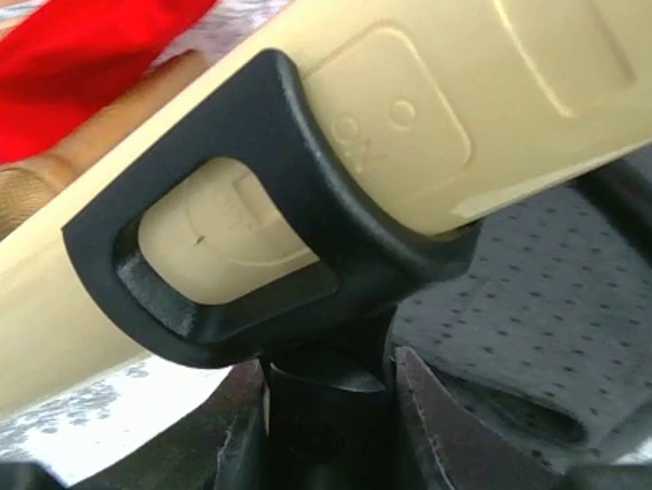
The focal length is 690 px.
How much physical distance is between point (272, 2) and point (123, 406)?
0.464m

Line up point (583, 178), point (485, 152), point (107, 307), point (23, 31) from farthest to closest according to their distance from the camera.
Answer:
point (583, 178) > point (23, 31) > point (107, 307) > point (485, 152)

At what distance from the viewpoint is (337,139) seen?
0.079m

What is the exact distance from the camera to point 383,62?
0.246 ft

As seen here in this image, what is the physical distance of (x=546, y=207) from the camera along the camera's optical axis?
496mm

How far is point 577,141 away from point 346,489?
0.071m

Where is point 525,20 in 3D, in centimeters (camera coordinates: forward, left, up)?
(6.9, -2.0, 2.2)

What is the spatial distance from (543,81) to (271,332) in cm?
4.7

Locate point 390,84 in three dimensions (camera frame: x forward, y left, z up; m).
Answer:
(0.075, -0.007, 0.017)

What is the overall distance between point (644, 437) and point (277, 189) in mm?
345

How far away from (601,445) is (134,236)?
0.995 feet

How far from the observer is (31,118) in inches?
17.46

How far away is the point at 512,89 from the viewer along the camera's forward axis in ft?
0.236

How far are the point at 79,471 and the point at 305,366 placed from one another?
0.221m

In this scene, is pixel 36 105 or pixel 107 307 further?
pixel 36 105

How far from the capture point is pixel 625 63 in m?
0.068

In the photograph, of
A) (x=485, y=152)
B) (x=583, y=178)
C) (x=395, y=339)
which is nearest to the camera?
(x=485, y=152)

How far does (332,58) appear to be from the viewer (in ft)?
0.253

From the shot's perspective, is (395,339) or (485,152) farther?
(395,339)

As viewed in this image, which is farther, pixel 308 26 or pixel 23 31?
pixel 23 31

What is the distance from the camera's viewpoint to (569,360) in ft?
1.215

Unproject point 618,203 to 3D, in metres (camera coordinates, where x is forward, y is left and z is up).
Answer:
(0.494, -0.212, 0.030)

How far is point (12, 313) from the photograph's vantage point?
0.375 ft
